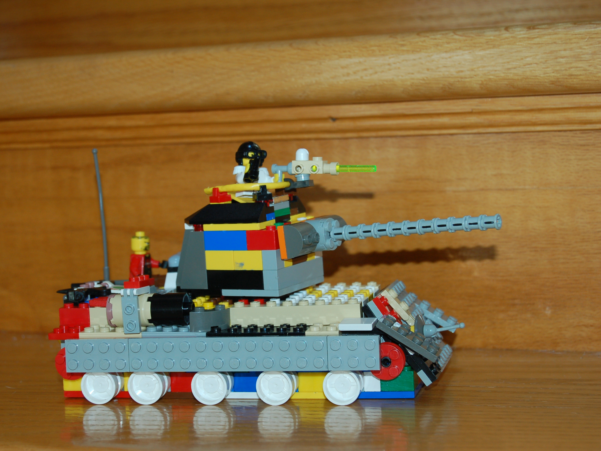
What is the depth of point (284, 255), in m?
0.678
